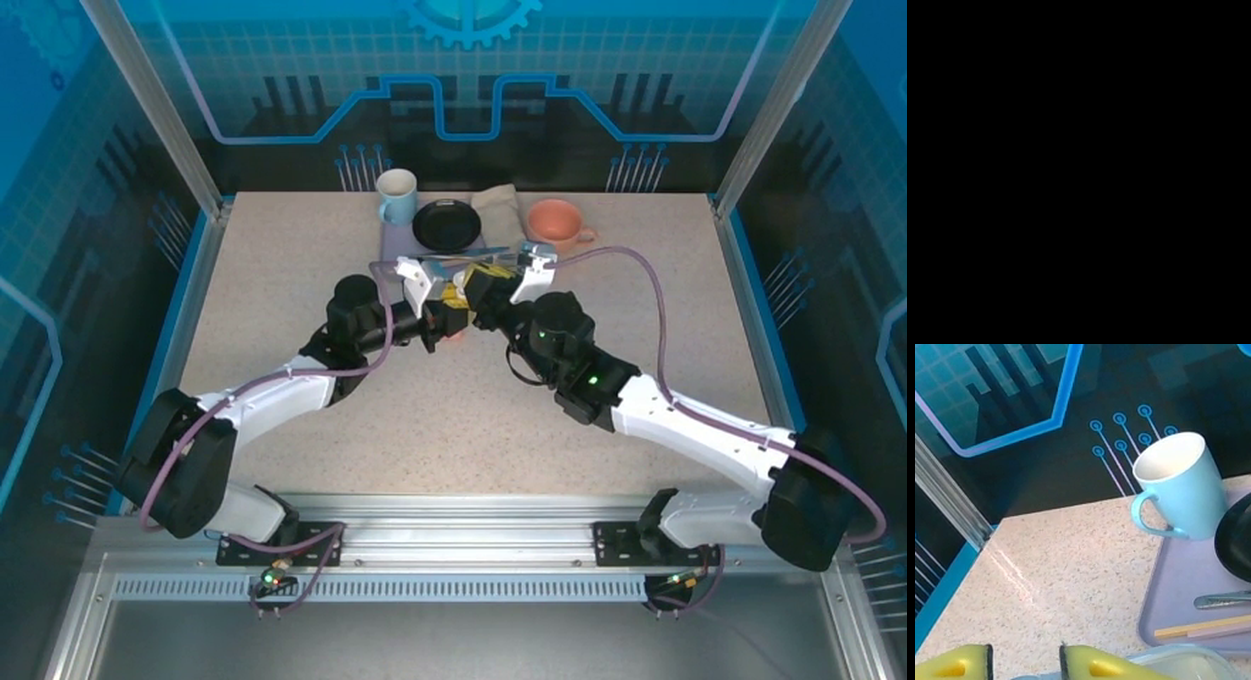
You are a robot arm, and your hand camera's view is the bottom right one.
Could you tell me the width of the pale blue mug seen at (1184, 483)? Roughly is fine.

Maybe 0.09 m.

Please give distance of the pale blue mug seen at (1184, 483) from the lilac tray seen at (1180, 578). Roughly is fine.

Looks like 0.10 m.

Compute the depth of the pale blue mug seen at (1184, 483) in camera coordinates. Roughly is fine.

Somewhere near 0.49 m.

